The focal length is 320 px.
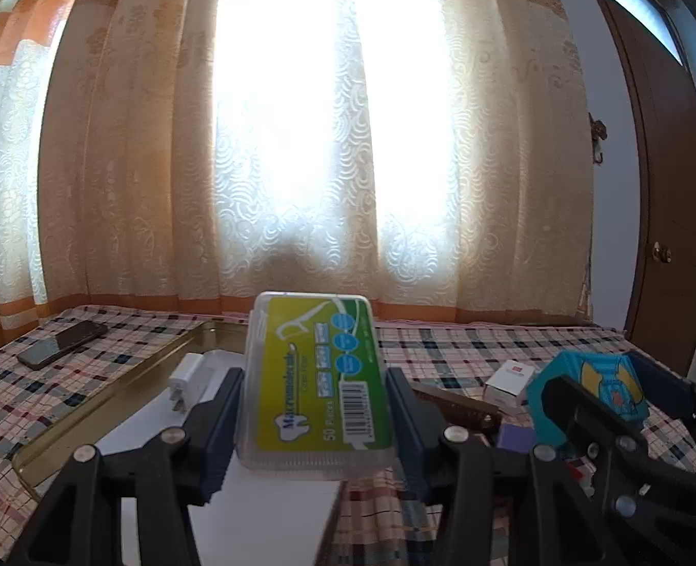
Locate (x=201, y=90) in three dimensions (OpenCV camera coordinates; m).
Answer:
(-0.227, -0.318, 0.399)

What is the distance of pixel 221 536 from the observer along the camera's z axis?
131 mm

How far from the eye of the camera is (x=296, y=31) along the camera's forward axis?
15.46 inches

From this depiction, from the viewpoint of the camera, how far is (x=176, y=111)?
0.402 m

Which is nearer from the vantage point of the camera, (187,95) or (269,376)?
(269,376)

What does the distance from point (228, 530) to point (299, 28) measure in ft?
2.070

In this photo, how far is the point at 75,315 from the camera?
0.429 metres

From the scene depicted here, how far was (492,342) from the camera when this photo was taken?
1.524 feet

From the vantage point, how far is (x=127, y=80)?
1.230 ft

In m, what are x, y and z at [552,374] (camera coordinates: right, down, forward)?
(0.091, 0.038, 0.112)

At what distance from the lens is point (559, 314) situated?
0.565 m

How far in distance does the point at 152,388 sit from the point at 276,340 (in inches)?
8.75

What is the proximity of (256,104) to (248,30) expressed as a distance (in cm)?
15.4

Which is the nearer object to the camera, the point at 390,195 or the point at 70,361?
the point at 70,361

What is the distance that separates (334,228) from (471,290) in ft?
0.878

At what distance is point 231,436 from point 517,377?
0.322 meters

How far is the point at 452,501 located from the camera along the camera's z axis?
0.181ft

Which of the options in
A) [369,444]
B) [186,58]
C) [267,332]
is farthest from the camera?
[186,58]

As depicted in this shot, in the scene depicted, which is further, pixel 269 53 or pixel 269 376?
pixel 269 53

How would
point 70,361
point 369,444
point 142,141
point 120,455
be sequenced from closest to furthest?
point 120,455 → point 369,444 → point 70,361 → point 142,141

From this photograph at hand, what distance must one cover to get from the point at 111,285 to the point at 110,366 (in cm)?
26.9

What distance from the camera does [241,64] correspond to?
1.326ft

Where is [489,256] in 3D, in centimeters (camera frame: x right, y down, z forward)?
(25.3, -4.9, 51.9)
